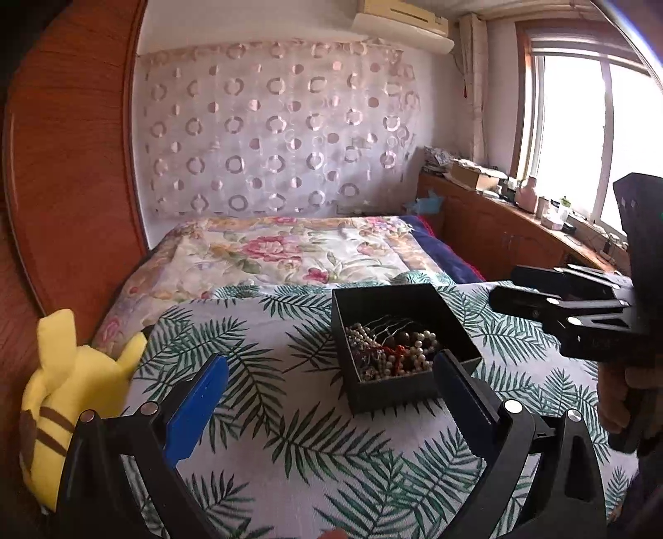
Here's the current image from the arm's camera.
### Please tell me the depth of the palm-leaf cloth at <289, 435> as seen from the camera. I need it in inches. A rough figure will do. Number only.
8

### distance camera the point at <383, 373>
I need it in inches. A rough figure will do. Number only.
9

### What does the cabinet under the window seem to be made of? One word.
Wood

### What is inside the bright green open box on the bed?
The open box on the bed is dark grey or black, not bright green, and it holds beaded items.

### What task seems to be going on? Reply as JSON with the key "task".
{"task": "handling a box of beaded items on a bed"}

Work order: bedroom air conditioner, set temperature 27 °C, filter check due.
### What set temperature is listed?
27 °C

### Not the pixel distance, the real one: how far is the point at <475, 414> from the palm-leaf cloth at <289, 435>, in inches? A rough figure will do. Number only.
7

